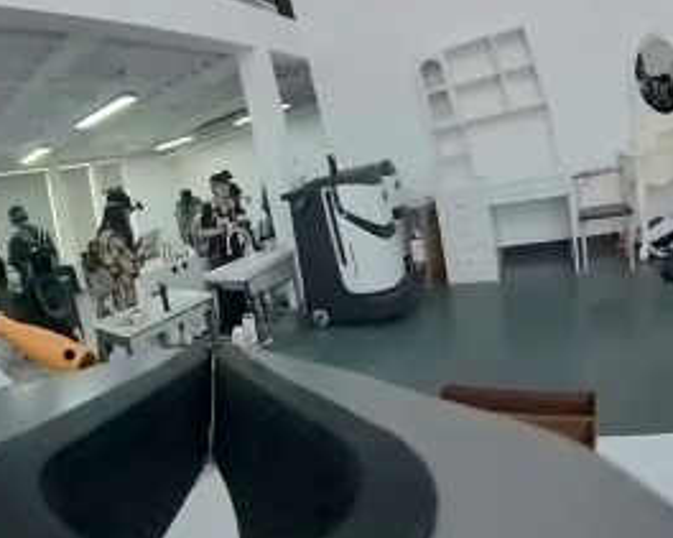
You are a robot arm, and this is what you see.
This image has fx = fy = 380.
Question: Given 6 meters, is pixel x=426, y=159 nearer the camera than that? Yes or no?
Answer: Yes

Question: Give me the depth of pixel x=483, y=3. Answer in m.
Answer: It's 2.796 meters away.

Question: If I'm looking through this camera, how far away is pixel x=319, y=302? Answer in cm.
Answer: Somewhere near 285.4 centimeters.

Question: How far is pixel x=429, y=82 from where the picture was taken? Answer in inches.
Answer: The camera is 124.8 inches from pixel x=429, y=82.

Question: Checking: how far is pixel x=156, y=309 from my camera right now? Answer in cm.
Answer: It's roughly 224.2 centimeters from the lens.

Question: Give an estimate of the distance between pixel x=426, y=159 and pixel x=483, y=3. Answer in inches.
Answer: Around 55.8 inches.

